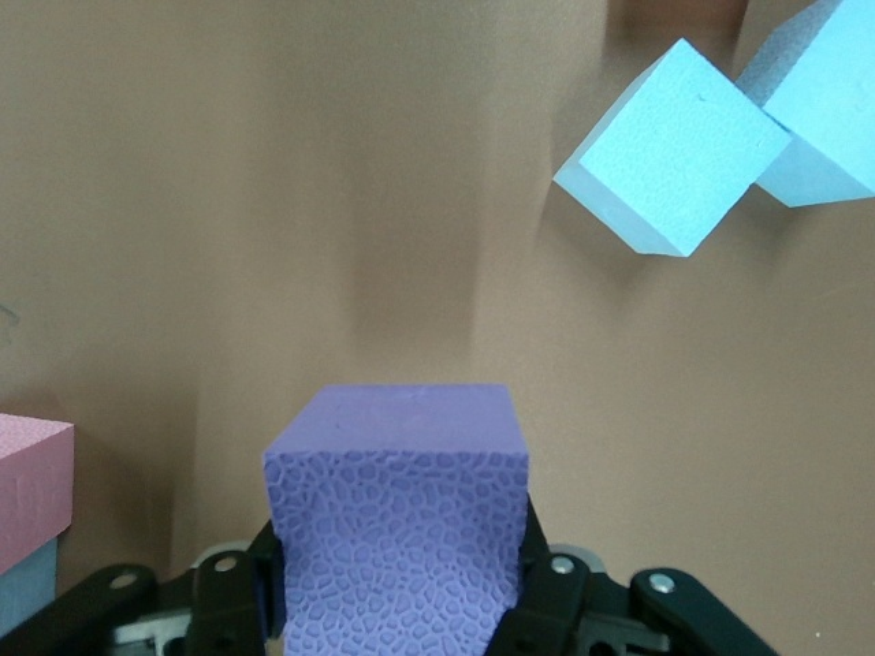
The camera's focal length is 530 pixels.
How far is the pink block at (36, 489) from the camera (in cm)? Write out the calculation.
Physical span ≈ 6.9 cm
Edge pixels: (36, 420), (36, 548)
Apparent span = 548 − 420 = 128 px
Distance = focal length × physical span ÷ apparent span = 530 × 6.9 ÷ 128 = 28.6 cm
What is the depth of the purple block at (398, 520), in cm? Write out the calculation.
Physical span ≈ 6.0 cm
Edge pixels: (272, 520), (524, 520)
Apparent span = 524 − 272 = 252 px
Distance = focal length × physical span ÷ apparent span = 530 × 6.0 ÷ 252 = 12.6 cm
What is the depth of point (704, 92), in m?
0.204
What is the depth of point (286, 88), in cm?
26.4
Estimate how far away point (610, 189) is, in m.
0.210
